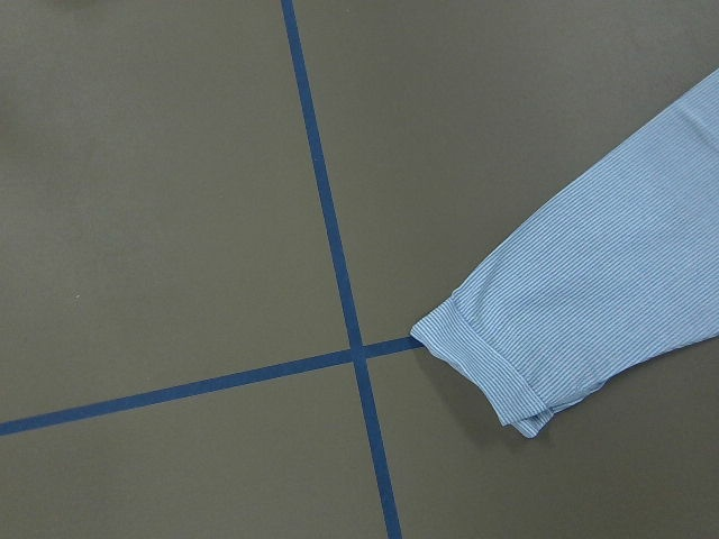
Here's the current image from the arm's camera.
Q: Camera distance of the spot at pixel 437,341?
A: 38.6 centimeters
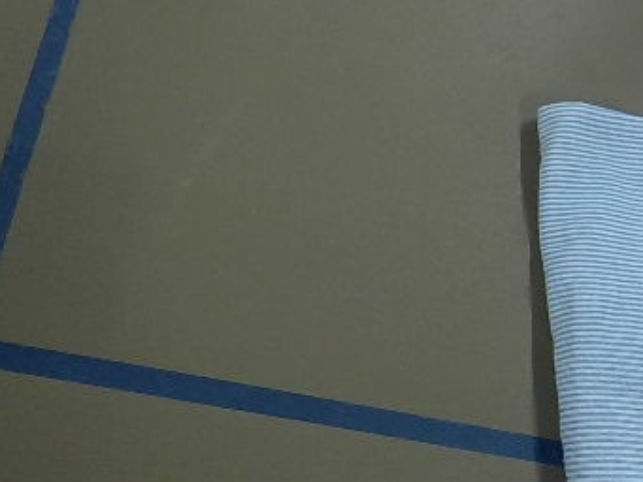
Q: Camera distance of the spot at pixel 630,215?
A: 39.5 centimeters
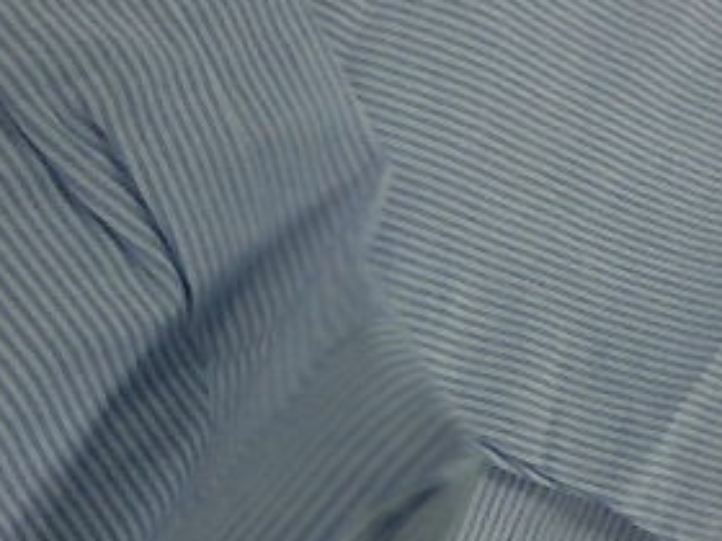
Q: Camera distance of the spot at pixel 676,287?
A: 27.2 centimeters
